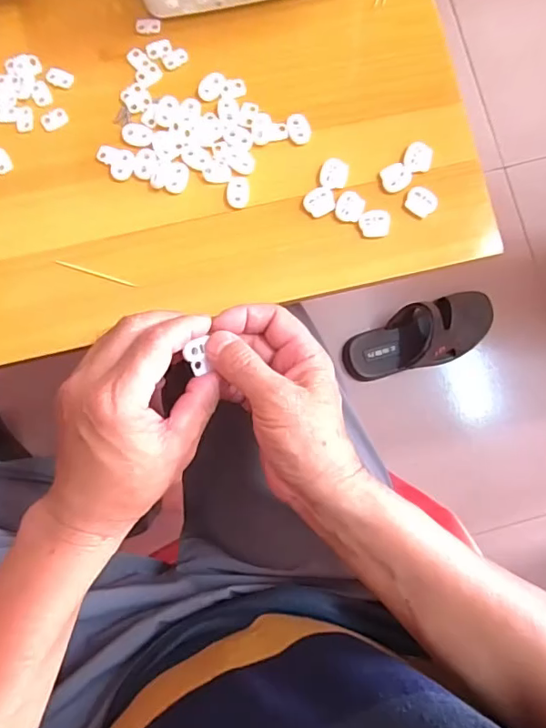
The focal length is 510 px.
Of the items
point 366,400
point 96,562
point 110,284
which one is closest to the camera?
point 96,562

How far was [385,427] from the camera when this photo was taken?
1319 mm

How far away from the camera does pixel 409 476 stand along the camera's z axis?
127.5 centimetres

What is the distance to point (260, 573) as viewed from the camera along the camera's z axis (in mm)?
418

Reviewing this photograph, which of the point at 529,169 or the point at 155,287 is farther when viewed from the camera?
the point at 529,169

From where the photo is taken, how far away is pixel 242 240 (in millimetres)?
381

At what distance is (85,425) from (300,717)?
0.630ft

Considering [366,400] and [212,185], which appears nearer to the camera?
[212,185]

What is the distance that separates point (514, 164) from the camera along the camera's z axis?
0.896 metres

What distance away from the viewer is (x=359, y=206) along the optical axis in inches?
14.80

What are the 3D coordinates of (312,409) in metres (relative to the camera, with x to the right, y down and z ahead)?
(0.023, 0.027, 0.299)

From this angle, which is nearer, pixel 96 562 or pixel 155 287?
pixel 96 562

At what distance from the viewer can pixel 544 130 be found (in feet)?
2.840

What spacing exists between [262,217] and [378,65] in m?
0.153

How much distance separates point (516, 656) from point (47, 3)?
55.4 centimetres

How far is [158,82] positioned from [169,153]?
0.058 metres

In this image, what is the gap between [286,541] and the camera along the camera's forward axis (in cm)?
43.0

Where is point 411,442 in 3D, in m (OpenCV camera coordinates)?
(0.348, 0.197, 1.283)

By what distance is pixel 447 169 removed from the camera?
379mm

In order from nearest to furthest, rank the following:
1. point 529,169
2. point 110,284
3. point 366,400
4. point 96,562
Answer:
point 96,562, point 110,284, point 529,169, point 366,400

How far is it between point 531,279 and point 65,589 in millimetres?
929

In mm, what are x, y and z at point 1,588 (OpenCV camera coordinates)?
(-154, 127, 290)

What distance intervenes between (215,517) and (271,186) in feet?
0.987
